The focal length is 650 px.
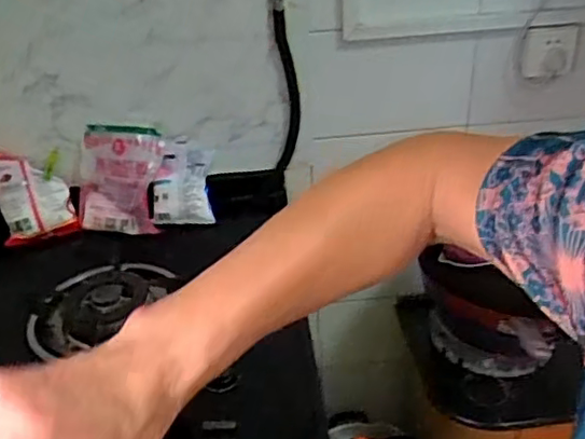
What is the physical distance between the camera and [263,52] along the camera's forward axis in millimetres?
1276

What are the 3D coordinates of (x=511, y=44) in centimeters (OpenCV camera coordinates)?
(42.1, -33.6, 125.5)

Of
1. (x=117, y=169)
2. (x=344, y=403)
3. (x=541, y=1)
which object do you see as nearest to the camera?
(x=541, y=1)

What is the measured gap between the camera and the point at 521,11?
1213 millimetres

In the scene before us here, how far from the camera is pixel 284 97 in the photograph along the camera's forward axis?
4.357ft

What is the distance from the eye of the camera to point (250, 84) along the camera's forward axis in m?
1.308

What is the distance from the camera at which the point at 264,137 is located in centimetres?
136.2

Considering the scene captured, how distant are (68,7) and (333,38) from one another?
54.0 centimetres

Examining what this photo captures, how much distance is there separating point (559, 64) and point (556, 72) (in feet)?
0.067

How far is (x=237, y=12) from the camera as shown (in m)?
1.268

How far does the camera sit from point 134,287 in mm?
1070

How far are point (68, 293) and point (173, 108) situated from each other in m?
0.445

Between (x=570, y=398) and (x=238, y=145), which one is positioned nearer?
(x=570, y=398)

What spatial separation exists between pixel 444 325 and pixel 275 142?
0.511 m

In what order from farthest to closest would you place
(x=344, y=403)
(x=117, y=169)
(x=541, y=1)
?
(x=344, y=403)
(x=117, y=169)
(x=541, y=1)

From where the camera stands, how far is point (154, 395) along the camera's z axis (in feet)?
1.069

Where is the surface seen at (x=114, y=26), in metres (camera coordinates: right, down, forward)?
(-0.332, -0.360, 1.231)

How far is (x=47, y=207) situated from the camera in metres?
1.298

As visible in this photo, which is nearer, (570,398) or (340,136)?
(570,398)

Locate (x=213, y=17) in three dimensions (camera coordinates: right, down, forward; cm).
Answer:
(-14.9, -38.2, 124.7)

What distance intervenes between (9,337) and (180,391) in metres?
1.006

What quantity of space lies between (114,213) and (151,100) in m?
0.234
